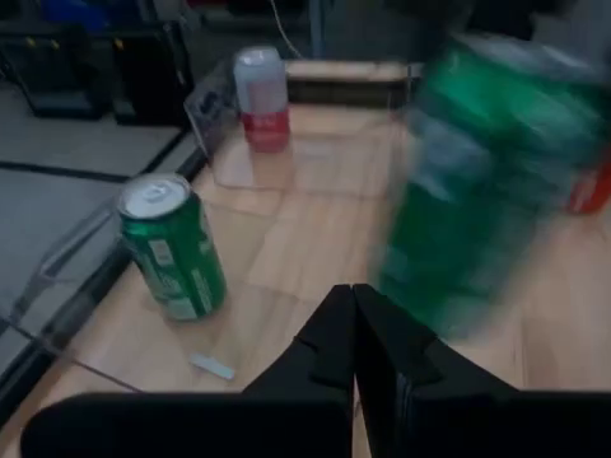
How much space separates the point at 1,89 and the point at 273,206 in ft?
12.156

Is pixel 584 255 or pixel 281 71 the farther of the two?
pixel 281 71

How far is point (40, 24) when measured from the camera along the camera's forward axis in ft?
8.407

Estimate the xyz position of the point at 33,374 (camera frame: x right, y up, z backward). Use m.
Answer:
(-0.226, -0.121, -0.340)

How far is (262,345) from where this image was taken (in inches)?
13.95

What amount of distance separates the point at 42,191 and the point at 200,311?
2.166m

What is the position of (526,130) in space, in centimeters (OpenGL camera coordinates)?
(7.4, 3.3, -13.6)

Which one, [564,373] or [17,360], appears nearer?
[564,373]

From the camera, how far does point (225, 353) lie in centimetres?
35.0

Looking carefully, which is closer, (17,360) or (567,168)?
(567,168)

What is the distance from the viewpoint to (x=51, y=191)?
2.096m

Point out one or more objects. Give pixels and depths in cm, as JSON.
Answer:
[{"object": "green can", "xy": [477, 178], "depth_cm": 14.6}]

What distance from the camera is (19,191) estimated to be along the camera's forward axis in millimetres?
2118

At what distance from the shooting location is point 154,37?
7.278 feet

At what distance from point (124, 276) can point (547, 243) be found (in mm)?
438

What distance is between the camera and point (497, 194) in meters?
0.147

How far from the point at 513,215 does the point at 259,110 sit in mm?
434

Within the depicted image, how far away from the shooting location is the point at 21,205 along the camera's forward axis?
2021mm
